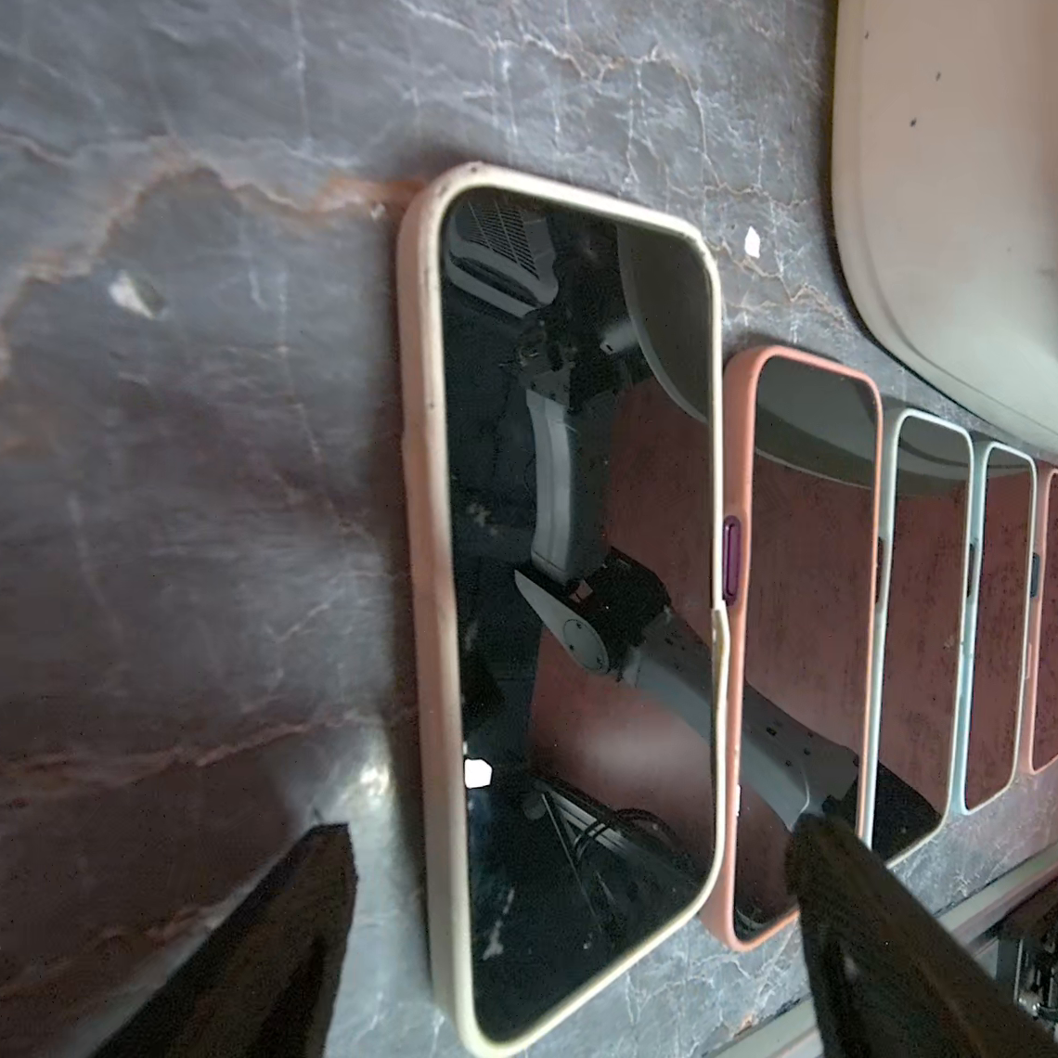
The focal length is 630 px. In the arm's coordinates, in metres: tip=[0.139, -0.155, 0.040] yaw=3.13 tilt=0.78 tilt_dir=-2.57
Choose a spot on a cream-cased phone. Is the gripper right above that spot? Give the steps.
Cream-cased phone: pixel (558, 571)
Going straight down, the gripper lands at: (490, 784)
Offset right in the picture ≈ 0.016 m
Offset up in the picture ≈ 0.035 m
Picture right, in the arm's axes = (cos(yaw), sin(yaw)) = (cos(3.13), sin(3.13)) = (-1.000, 0.012)
Picture up, in the arm's axes = (-sin(yaw), cos(yaw)) = (-0.012, -1.000)
Move = offset right · picture right + offset up · picture up = 0.016 · (-1.000, 0.012) + 0.035 · (-0.012, -1.000) = (-0.016, -0.035) m
Target = tip + move = (0.139, -0.155) + (-0.016, -0.035) = (0.123, -0.190) m
Length of the move = √((-0.016)² + (-0.035)²) = 0.038 m
Lined up (within 0.02 m)? 0.038 ≥ 0.02, so no
